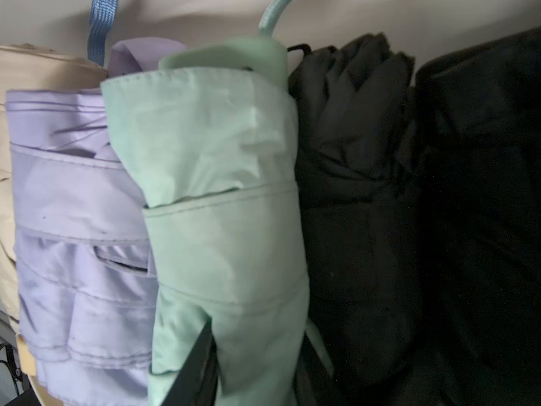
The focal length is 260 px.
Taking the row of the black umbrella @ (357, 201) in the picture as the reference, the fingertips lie below it.
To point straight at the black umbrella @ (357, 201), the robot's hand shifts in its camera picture up.
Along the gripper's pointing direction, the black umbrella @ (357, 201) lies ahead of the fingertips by 0.9 cm.
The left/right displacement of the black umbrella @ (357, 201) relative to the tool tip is 3.4 cm right.
